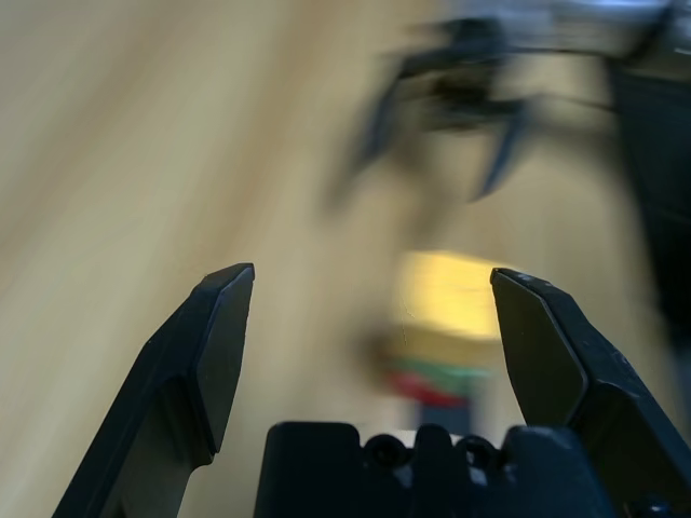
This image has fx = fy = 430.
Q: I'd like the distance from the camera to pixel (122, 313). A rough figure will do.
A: about 28 cm
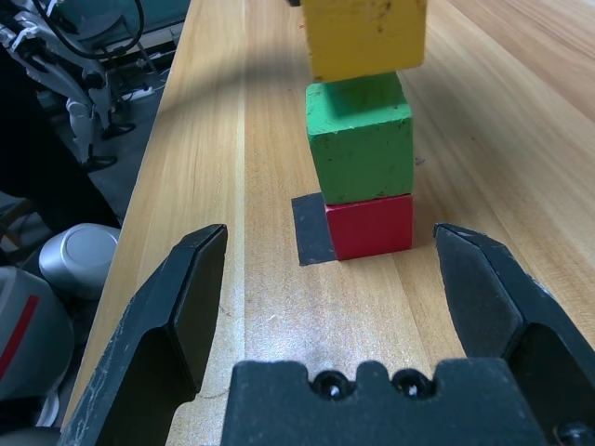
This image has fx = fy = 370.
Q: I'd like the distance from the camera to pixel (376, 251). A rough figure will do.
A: about 18 cm
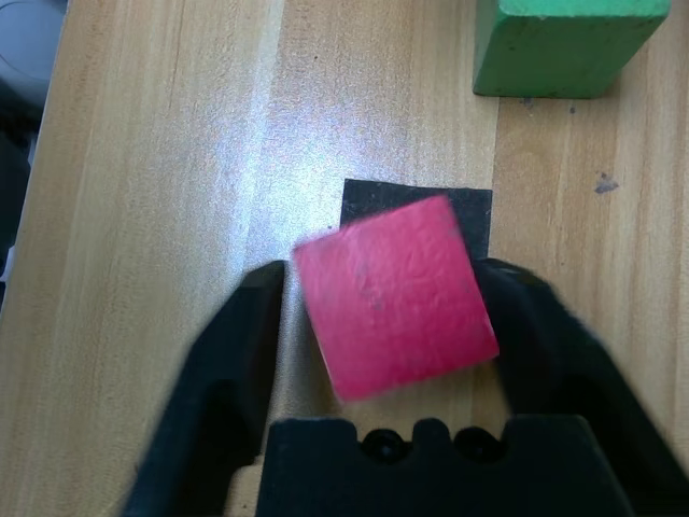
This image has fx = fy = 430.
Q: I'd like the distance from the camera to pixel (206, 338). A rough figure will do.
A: about 9 cm
